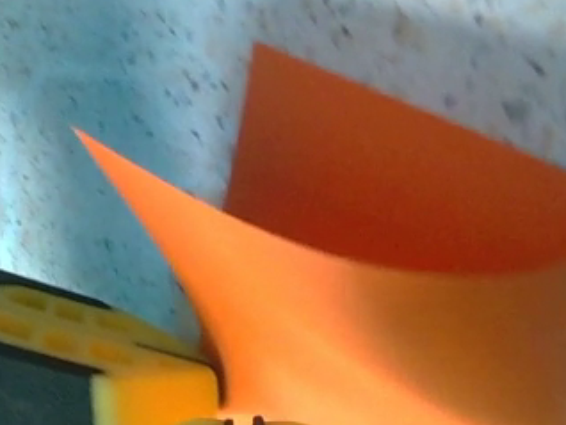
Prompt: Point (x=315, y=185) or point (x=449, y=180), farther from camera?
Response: point (x=315, y=185)

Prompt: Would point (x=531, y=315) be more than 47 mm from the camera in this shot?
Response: Yes

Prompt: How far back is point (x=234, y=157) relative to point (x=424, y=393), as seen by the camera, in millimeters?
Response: 38

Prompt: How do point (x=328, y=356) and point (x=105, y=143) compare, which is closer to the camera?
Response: point (x=328, y=356)

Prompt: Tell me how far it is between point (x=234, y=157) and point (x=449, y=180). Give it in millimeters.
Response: 57

